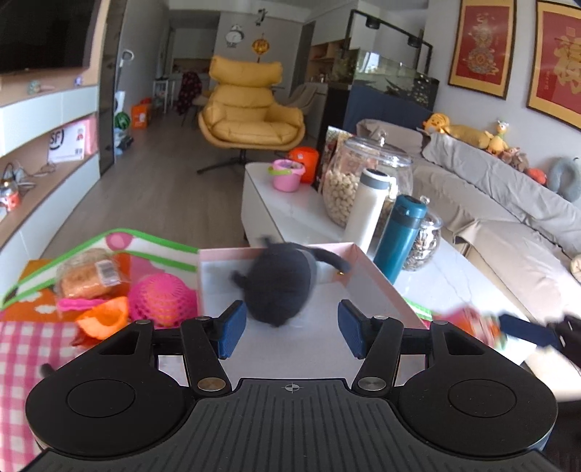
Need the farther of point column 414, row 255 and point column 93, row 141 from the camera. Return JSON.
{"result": "point column 93, row 141"}
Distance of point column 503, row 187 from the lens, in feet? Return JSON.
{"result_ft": 4.7}
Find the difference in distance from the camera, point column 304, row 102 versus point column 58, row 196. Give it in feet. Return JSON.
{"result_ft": 8.6}
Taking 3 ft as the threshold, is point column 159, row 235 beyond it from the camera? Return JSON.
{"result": true}
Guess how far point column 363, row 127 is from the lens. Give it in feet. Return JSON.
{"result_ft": 6.5}
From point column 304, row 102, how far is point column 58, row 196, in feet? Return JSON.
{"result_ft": 11.5}
